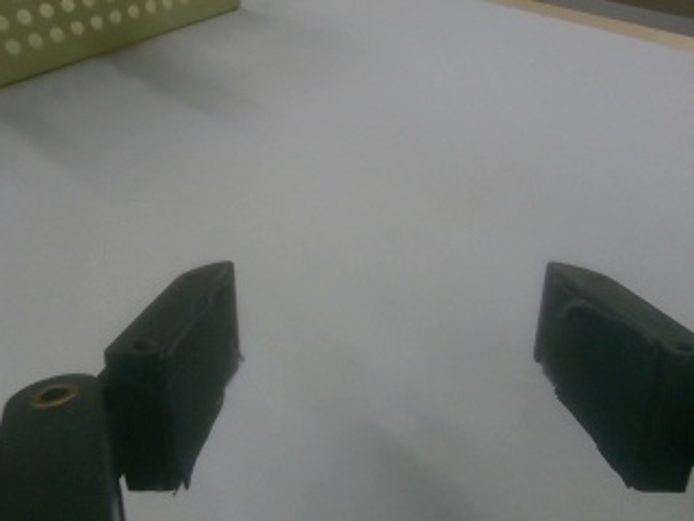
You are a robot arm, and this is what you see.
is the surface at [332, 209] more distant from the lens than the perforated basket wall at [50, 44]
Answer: nope
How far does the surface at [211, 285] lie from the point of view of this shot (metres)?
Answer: 0.087 metres or so.
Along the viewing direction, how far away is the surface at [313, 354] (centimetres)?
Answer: 16.9 centimetres.
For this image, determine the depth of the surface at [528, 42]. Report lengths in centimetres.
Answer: Roughly 36.1 centimetres from the viewpoint.
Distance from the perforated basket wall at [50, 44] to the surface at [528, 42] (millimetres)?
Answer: 350 millimetres
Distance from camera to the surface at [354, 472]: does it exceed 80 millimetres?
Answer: yep
